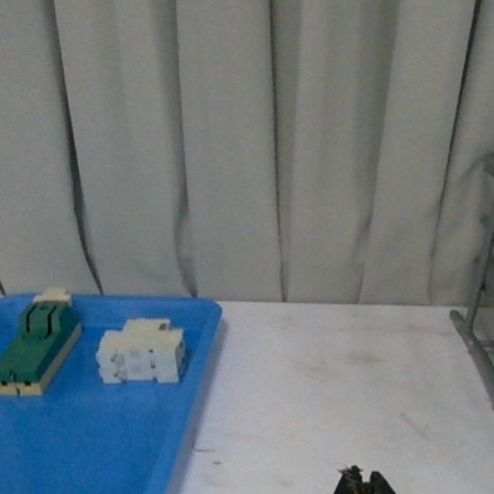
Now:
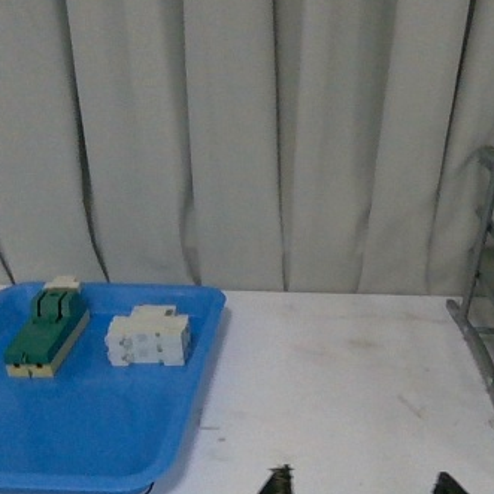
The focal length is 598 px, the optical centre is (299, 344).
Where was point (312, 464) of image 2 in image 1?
[312, 490]
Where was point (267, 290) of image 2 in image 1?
[265, 301]
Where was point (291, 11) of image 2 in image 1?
[289, 13]
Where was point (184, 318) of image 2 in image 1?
[178, 333]
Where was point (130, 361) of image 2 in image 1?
[122, 379]
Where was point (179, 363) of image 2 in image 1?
[174, 380]
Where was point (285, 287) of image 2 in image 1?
[284, 298]
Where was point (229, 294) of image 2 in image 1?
[225, 306]
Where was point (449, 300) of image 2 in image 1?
[453, 311]
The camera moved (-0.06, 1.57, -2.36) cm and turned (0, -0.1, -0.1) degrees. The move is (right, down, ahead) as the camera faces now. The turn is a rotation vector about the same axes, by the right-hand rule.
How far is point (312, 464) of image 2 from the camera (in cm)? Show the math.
Same point in image 1: (312, 490)
Lens distortion: small
Corrected for the turn = (312, 490) rotated by (0, 0.1, 0.1) degrees = (313, 490)
Disparity in y = 490 - 464 = 26 px
Pixels from centre = 490 - 344 = 146 px
Depth = (focal length · move down - pixels from centre · move ahead) / disparity = (598 · 1.57 - 146 · (-2.36)) / 26 = (938.86 - (-344.56)) / 26 = 1283.42 / 26 = 49.4 cm
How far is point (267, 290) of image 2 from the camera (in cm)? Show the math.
Same point in image 1: (265, 301)
Lens distortion: small
Corrected for the turn = (265, 301) rotated by (0, 0.1, 0.1) degrees = (266, 301)
Disparity in y = 301 - 290 = 11 px
Pixels from centre = 301 - 344 = -43 px
Depth = (focal length · move down - pixels from centre · move ahead) / disparity = (598 · 1.57 - (-43) · (-2.36)) / 11 = (938.86 - 101.48) / 11 = 837.38 / 11 = 76.1 cm
